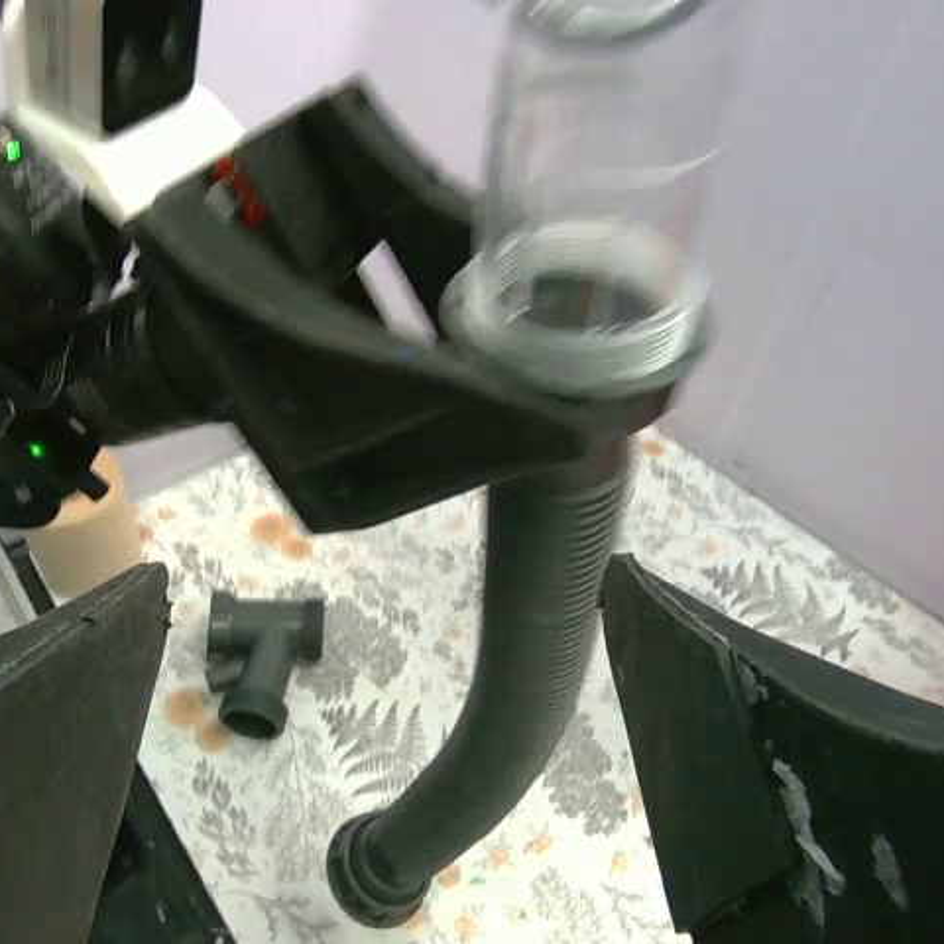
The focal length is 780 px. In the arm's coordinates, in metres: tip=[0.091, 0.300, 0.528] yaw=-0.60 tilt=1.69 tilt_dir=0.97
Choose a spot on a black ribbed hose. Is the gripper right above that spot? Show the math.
Black ribbed hose: pixel (551, 520)
Going straight down, the gripper lands: below the image
Gap right in the image: about 0.050 m
Gap up in the image: about 0.066 m
Image right, in the arm's axes = (cos(yaw), sin(yaw)) = (cos(-0.60), sin(-0.60)) = (0.825, -0.565)
Image up, in the arm's axes = (-sin(yaw), cos(yaw)) = (0.565, 0.825)
Move = gap right * image right + gap up * image up = 0.050 * (0.825, -0.565) + 0.066 * (0.565, 0.825) = (0.079, 0.026) m
New position = tip + move = (0.091, 0.300) + (0.079, 0.026) = (0.170, 0.326) m
Distance to move = sqrt(0.079^2 + 0.026^2) = 0.083 m
Lined up (within 0.02 m)? 0.083 >= 0.02, so no
